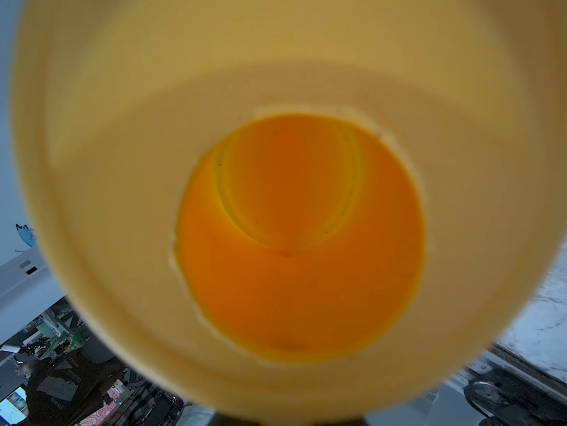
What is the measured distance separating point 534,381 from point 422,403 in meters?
0.16

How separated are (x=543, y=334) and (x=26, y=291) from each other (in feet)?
1.76

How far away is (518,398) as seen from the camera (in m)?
0.29

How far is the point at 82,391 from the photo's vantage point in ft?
4.96

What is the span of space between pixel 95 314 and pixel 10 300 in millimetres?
280

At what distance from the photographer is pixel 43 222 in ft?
0.21

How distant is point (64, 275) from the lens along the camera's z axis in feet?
0.20

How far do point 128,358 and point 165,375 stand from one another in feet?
0.03

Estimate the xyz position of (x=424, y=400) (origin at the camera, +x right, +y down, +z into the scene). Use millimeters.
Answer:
(221, 274, 380)

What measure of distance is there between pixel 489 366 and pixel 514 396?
0.120 ft

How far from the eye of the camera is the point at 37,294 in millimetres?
243

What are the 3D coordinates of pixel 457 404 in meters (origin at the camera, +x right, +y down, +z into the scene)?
(0.253, 0.260, 0.354)

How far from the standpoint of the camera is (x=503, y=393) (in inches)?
11.73

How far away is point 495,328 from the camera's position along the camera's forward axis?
0.10 meters

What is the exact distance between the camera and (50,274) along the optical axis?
0.25 metres

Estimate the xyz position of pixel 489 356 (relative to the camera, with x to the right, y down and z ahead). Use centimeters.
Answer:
(25.1, 16.2, 29.6)

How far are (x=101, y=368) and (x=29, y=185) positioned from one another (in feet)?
7.23

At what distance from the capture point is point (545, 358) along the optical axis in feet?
0.88
